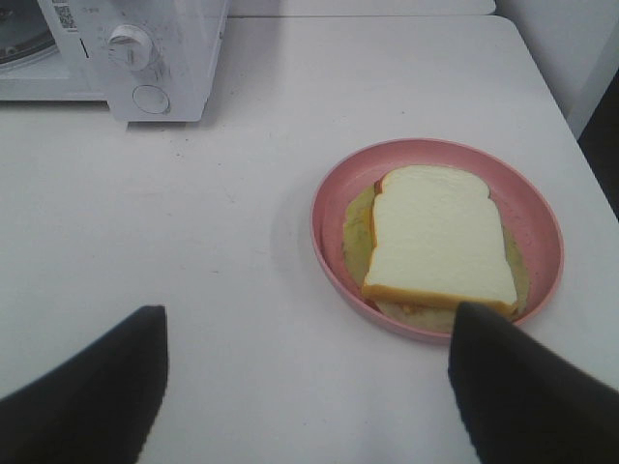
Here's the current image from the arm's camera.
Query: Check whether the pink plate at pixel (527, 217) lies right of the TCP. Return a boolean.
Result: true
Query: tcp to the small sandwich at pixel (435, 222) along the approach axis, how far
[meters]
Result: 0.251 m
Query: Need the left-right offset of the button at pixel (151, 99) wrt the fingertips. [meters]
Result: 0.152 m left
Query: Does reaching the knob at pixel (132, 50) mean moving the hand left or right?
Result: left
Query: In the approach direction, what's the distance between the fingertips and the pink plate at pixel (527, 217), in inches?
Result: 11.7 in
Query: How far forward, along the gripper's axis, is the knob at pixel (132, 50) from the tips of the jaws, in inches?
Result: 14.1 in
